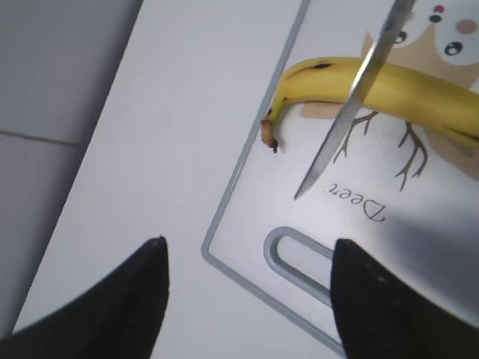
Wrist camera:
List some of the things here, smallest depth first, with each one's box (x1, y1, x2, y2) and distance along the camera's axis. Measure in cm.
1. yellow banana: [261, 58, 479, 152]; 24.8 cm
2. white cutting board: [209, 0, 479, 340]; 26.6 cm

